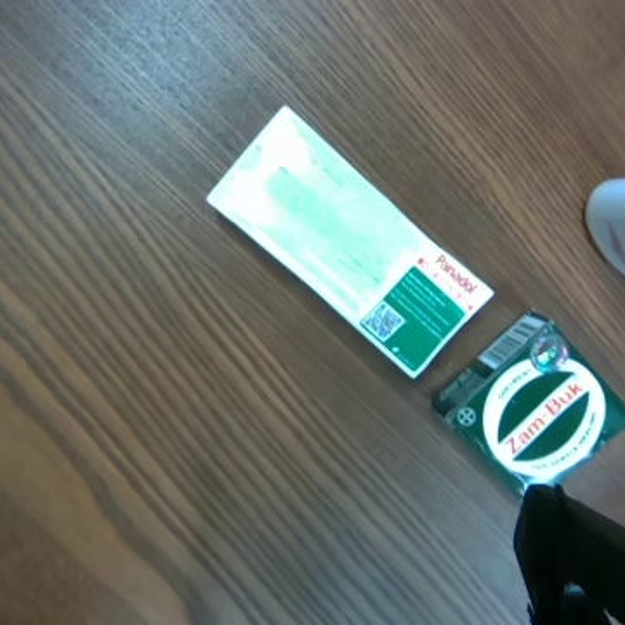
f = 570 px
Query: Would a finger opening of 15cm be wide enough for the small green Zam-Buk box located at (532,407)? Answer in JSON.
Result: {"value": true}
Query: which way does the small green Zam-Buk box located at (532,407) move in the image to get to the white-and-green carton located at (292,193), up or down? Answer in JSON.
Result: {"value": "up"}
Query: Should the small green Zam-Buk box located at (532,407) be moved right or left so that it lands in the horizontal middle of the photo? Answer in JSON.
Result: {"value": "left"}
